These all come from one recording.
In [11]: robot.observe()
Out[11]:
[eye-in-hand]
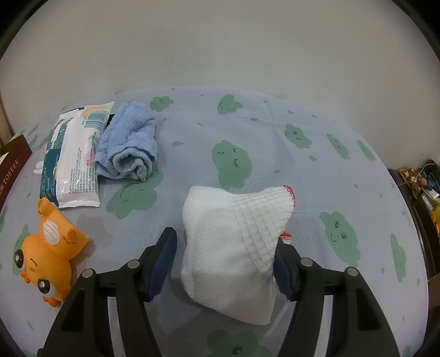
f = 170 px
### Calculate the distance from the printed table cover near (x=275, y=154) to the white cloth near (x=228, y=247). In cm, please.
Around 14.1 cm

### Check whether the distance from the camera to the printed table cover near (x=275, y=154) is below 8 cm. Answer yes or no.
No

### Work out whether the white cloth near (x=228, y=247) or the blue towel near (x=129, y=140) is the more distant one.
The blue towel

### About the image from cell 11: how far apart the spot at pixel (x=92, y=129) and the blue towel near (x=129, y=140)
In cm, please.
Around 5.6 cm

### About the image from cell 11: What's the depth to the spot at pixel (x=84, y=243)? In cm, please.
Around 9.9 cm

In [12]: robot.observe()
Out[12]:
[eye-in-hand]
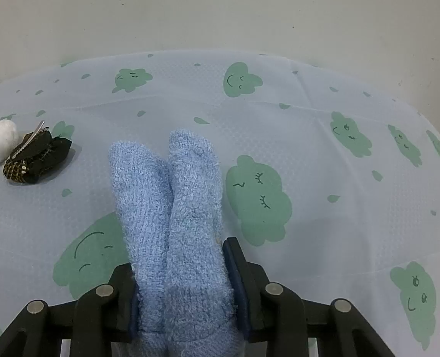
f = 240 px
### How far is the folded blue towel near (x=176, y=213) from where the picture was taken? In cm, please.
Around 8.8 cm

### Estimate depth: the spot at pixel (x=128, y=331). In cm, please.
Around 5.7 cm

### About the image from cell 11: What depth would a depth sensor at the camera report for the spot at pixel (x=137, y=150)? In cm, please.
Around 13.4 cm

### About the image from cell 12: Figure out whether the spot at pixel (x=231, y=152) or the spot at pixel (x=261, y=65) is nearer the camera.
The spot at pixel (x=231, y=152)

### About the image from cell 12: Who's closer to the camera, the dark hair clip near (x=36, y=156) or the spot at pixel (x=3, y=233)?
The spot at pixel (x=3, y=233)

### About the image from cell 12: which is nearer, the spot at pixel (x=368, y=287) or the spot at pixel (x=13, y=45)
The spot at pixel (x=368, y=287)

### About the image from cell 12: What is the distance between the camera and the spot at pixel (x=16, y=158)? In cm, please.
Around 13.3 cm

